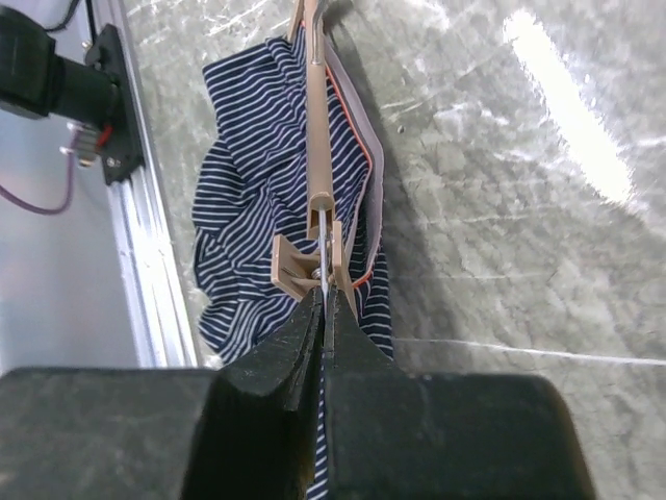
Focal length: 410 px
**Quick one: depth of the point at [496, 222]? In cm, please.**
23.8cm

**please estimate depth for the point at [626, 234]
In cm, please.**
20.2cm

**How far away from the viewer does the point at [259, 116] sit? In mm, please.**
327mm

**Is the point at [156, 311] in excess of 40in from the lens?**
No

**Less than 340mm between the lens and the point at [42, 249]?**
No

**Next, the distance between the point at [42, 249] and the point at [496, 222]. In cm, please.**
62.9cm

